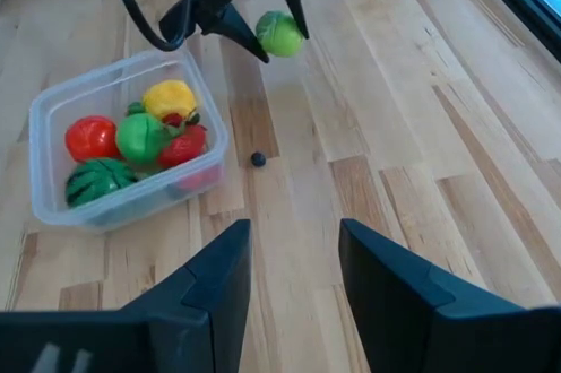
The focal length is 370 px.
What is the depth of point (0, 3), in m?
0.638
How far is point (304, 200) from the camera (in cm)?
35.5
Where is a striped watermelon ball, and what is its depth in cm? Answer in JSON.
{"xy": [103, 175], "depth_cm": 32.1}
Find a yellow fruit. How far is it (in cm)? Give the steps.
Position in the image: (169, 97)
Edges: (142, 102), (194, 97)
Apparent size = √((194 - 142)² + (102 - 97)²) = 52 px
Real size ≈ 5.6 cm
Distance = focal length × real size / apparent size = 370 × 5.6 / 52 = 39.8 cm
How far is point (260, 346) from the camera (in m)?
0.288
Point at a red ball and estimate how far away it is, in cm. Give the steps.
Position in the image: (91, 142)
Edges: (66, 140), (114, 135)
Apparent size = √((114 - 66)² + (140 - 135)²) = 48 px
Real size ≈ 4.7 cm
Distance = focal length × real size / apparent size = 370 × 4.7 / 48 = 36.2 cm
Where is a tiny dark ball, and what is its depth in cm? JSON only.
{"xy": [256, 158], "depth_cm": 37.9}
